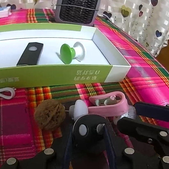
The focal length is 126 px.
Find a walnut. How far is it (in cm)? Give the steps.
Position in the image: (50, 115)
Opposite edges: (38, 104), (60, 125)
Span in the image = √((60 - 38)² + (125 - 104)²) = 30 px
Real span ≈ 2.8 cm
Distance = focal length × real span / span in the image = 126 × 2.8 / 30 = 11.8 cm
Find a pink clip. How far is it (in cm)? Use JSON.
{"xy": [109, 103], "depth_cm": 13.4}
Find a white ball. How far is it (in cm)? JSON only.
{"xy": [81, 111], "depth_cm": 12.2}
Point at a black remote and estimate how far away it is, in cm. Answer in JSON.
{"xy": [31, 53], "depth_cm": 15.9}
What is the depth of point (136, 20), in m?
0.665
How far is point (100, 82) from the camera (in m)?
0.191
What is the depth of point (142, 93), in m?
0.205
